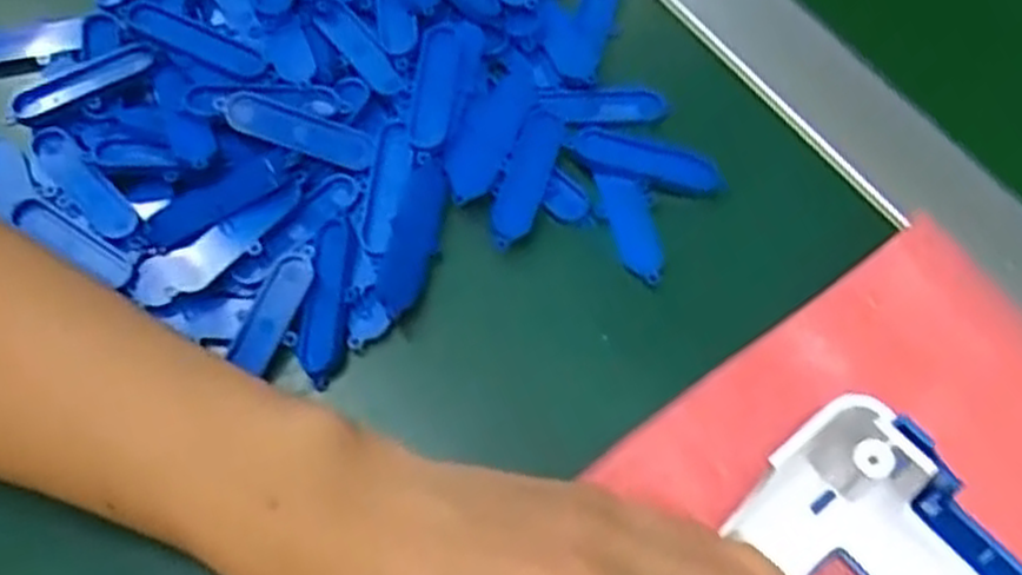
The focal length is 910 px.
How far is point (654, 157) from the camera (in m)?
0.324
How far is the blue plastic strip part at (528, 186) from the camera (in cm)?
32.1
